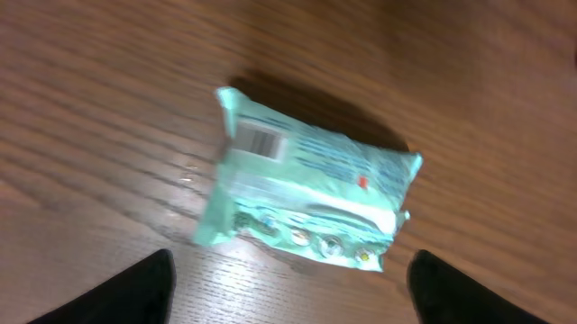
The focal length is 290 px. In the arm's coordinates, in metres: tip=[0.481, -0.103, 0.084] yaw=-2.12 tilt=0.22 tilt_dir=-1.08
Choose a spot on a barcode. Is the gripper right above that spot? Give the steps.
Barcode: at (257, 139)
Spot straight below the gripper: (275, 201)
Error right in the picture ≈ -0.008 m
Error up in the picture ≈ 0.030 m
Picture right, in the arm's axes = (cos(yaw), sin(yaw)) = (cos(-2.12), sin(-2.12)) = (-0.522, -0.853)
Picture up, in the arm's axes = (-sin(yaw), cos(yaw)) = (0.853, -0.522)
Move = error right × picture right + error up × picture up = -0.008 × (-0.522, -0.853) + 0.030 × (0.853, -0.522) = (0.030, -0.009) m
New position = tip + move = (0.481, -0.103) + (0.030, -0.009) = (0.511, -0.112) m
Length of the move = √(0.030² + (-0.009)²) = 0.031 m
Lined up (within 0.02 m)? 0.031 ≥ 0.02, so no
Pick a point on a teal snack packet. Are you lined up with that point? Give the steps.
Teal snack packet: at (311, 187)
Spot straight below the gripper: (275, 201)
Error right in the picture ≈ 0.017 m
Error up in the picture ≈ 0.008 m
Picture right, in the arm's axes = (cos(yaw), sin(yaw)) = (cos(-2.12), sin(-2.12)) = (-0.522, -0.853)
Picture up, in the arm's axes = (-sin(yaw), cos(yaw)) = (0.853, -0.522)
Move = error right × picture right + error up × picture up = 0.017 × (-0.522, -0.853) + 0.008 × (0.853, -0.522) = (-0.002, -0.019) m
New position = tip + move = (0.481, -0.103) + (-0.002, -0.019) = (0.479, -0.122) m
Length of the move = √((-0.002)² + (-0.019)²) = 0.019 m
Lined up (within 0.02 m)? 0.019 < 0.02, so yes
